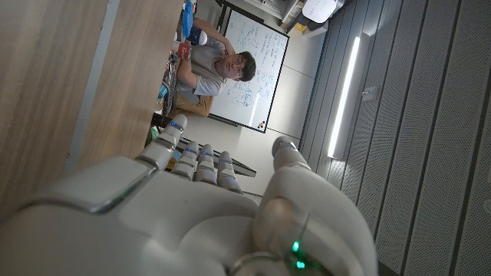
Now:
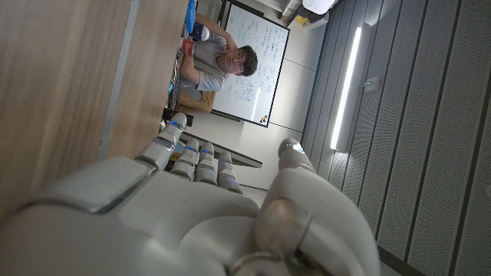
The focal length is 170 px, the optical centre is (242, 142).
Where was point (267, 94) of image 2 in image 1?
[265, 100]
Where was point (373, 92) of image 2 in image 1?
[370, 100]
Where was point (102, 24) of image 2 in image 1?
[68, 26]
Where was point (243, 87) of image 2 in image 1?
[242, 92]
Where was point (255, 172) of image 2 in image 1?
[249, 179]
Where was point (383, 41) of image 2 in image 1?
[381, 50]
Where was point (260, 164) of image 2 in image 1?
[254, 173]
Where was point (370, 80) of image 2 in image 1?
[367, 90]
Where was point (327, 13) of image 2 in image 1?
[326, 22]
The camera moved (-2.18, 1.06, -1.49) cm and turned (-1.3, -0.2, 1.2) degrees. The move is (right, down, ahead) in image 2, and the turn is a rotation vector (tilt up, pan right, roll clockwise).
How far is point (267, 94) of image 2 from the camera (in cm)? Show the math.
Same point in image 1: (265, 100)
Lens distortion: small
Without the rotation = (265, 100) rotated by (1.3, 0.2, -1.2) degrees = (265, 95)
Parallax in x = 265 - 267 = -2 px, too small to triangulate
Depth: about 207.5 cm
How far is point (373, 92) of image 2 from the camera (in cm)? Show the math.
Same point in image 1: (370, 100)
Lens distortion: small
Without the rotation = (370, 100) rotated by (1.3, 0.2, -1.2) degrees = (371, 93)
Parallax in x = 371 - 373 = -2 px, too small to triangulate
Depth: about 155.0 cm
